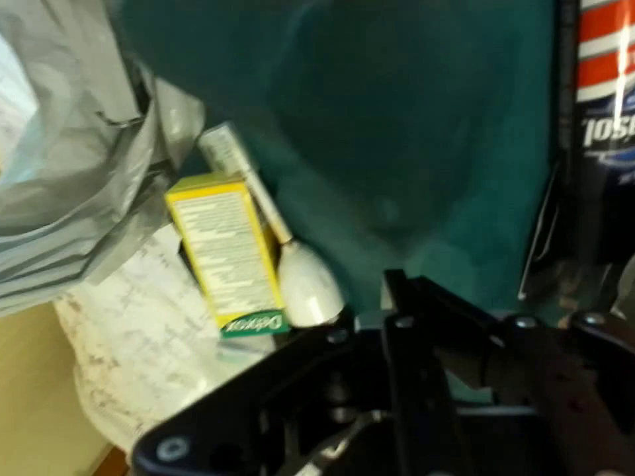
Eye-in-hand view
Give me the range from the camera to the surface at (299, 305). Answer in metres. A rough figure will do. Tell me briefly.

Looks like 0.28 m.

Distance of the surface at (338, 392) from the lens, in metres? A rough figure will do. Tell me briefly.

The depth is 0.12 m.

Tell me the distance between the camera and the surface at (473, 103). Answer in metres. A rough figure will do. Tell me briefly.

It's 0.16 m away.

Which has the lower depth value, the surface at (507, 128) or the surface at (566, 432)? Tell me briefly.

The surface at (566, 432).

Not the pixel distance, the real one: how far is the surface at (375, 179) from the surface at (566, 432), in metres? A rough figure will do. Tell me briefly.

The distance is about 0.11 m.

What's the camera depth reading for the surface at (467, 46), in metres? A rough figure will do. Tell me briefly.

That's 0.15 m.

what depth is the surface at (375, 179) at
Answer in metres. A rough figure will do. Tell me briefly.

The camera is 0.17 m from the surface at (375, 179).

